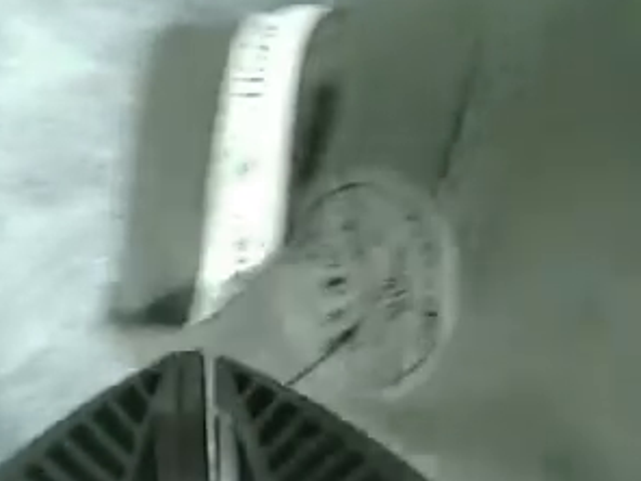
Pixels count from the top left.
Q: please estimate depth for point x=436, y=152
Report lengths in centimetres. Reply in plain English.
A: From the lens, point x=436, y=152 is about 16.2 cm away.
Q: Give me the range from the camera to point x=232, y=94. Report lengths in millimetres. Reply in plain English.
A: The range from the camera to point x=232, y=94 is 153 mm.
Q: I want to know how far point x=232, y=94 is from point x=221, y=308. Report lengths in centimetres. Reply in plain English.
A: Measured point to point, point x=232, y=94 and point x=221, y=308 are 3.8 cm apart.
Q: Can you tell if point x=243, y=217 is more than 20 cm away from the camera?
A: no
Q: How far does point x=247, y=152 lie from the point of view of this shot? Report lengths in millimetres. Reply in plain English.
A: The range from the camera to point x=247, y=152 is 153 mm.
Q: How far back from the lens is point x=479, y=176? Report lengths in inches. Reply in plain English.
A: Seen from the camera, point x=479, y=176 lies at a depth of 6.5 in.
